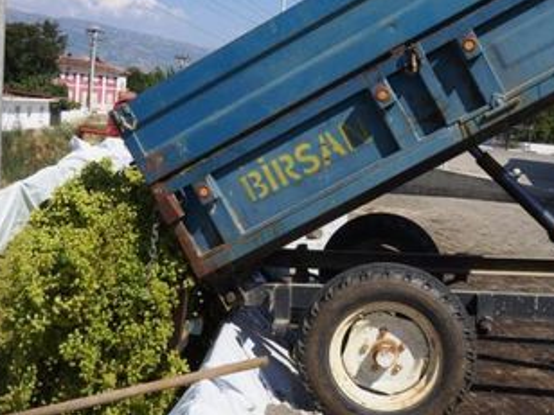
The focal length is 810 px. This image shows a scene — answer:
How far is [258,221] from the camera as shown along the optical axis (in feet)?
15.0

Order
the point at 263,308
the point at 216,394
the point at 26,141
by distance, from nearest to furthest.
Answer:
the point at 216,394, the point at 263,308, the point at 26,141

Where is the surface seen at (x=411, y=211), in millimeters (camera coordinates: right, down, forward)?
(2720, 69, 16462)

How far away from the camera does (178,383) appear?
3984 mm

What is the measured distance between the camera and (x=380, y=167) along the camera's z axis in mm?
4449

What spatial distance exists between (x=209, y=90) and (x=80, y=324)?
145 cm

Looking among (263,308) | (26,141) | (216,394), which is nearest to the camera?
(216,394)

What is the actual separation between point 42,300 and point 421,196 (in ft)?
55.9

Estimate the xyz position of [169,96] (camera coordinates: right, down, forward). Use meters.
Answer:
(-0.60, -0.62, 4.48)

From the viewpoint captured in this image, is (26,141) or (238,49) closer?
(238,49)

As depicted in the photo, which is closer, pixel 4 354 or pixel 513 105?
pixel 513 105

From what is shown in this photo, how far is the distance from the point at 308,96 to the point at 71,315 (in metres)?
1.73

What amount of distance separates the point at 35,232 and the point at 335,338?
180 centimetres

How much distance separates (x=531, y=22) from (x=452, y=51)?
1.46ft

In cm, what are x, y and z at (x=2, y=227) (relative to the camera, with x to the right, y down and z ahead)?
(-347, 25, 1015)

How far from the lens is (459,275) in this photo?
6.26m

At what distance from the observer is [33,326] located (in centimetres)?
426

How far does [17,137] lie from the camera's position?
2803cm

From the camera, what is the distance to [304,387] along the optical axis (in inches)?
183

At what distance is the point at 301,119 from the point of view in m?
4.43

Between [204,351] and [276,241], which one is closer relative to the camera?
[276,241]

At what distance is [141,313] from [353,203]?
4.38 ft

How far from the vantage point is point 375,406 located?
15.2 feet
